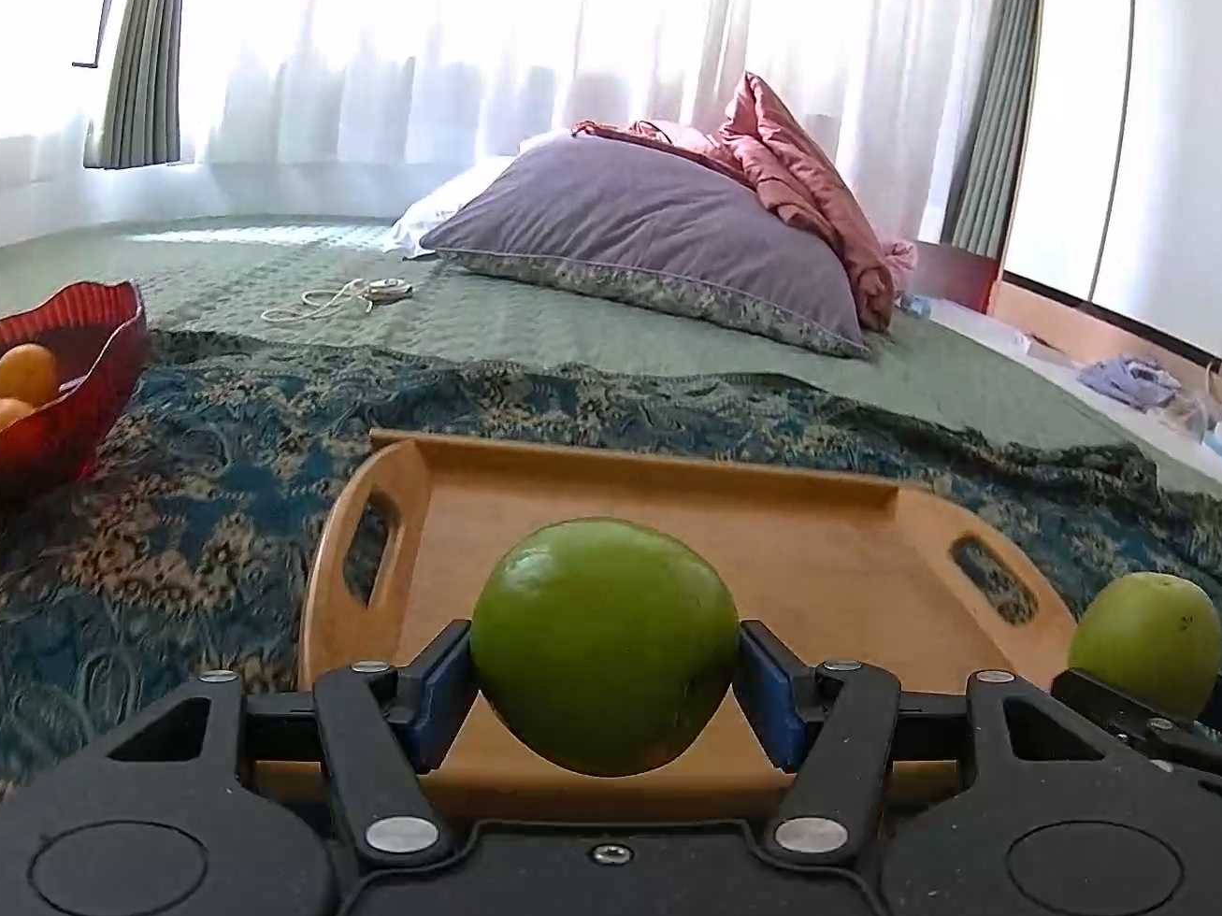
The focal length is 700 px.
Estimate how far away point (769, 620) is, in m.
0.320
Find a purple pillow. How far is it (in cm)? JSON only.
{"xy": [626, 222], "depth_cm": 96.7}
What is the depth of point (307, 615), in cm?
22.7
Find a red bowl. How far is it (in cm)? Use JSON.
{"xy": [92, 328], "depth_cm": 39.7}
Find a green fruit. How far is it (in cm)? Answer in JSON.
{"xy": [601, 636], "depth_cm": 12.1}
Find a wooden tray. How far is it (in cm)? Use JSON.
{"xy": [845, 565], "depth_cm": 37.5}
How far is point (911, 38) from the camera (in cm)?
146.2
